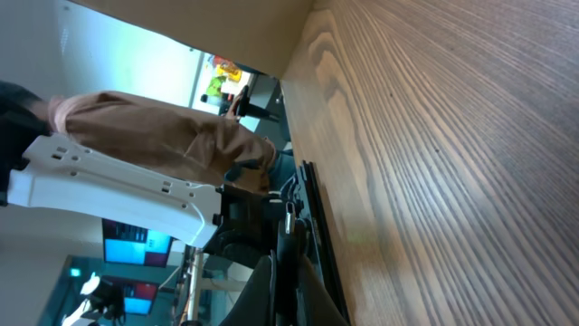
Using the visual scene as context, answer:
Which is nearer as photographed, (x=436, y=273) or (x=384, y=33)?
(x=436, y=273)

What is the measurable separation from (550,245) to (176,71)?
2666mm

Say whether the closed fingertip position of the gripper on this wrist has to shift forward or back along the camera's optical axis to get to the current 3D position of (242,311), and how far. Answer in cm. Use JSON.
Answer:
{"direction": "back", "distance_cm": 3.5}

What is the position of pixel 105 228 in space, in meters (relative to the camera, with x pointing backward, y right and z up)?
(-1.457, -0.907, -0.332)

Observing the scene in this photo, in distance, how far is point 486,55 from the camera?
0.802 feet

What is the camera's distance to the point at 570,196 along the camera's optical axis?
174mm

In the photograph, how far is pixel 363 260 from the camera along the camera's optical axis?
0.34 metres

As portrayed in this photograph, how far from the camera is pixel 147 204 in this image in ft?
1.01

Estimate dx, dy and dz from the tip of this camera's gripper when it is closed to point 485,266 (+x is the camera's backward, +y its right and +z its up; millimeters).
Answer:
(-115, 144, -41)

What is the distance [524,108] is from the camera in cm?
20.8

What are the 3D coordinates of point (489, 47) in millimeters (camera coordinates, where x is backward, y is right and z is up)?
(-243, 170, 96)

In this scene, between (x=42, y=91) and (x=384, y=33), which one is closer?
(x=384, y=33)

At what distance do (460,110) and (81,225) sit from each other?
3.69 metres

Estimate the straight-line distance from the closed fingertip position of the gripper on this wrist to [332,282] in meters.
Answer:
0.30

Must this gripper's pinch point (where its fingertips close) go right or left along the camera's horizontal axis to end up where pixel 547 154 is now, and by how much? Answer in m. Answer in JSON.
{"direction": "right", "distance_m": 0.170}

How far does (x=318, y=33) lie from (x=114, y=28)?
2.19m

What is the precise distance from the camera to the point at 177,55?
7.826 feet

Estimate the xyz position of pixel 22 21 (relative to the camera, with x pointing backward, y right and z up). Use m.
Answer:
(-2.035, -1.847, 0.985)

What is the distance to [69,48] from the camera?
220.1 centimetres

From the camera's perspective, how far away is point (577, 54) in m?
0.19

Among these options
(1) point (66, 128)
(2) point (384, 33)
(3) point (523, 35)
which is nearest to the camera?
(3) point (523, 35)

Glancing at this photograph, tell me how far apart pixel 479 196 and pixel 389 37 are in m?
0.24

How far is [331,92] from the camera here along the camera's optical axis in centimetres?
50.8

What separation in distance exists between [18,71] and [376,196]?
9.758 feet

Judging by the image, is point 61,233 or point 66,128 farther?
point 61,233

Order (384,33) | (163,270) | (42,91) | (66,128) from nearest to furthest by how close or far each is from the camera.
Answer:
(384,33), (66,128), (163,270), (42,91)

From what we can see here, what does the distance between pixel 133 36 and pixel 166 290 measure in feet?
6.24
